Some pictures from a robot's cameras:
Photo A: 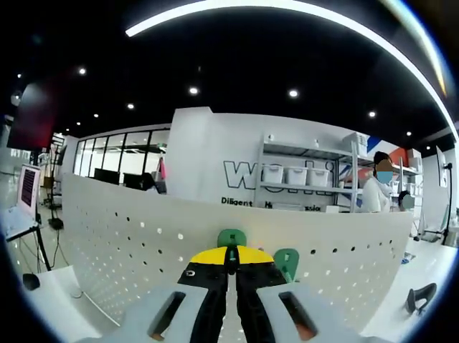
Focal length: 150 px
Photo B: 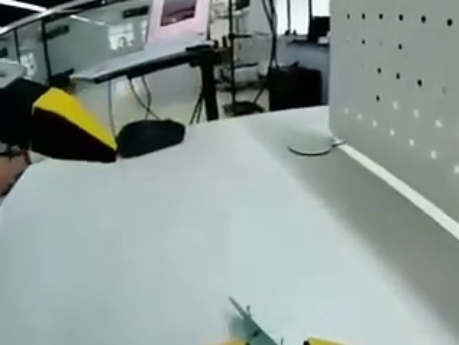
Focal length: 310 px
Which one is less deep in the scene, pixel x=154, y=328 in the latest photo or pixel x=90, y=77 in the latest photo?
Pixel x=154, y=328 in the latest photo.

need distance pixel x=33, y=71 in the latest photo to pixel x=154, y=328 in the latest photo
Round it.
Roughly 6.5 meters.

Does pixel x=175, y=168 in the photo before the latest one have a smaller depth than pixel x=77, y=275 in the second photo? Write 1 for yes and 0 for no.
0

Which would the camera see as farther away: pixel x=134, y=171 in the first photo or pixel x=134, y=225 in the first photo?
Pixel x=134, y=171 in the first photo.

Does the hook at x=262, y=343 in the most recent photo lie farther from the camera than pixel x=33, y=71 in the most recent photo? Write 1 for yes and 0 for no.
0

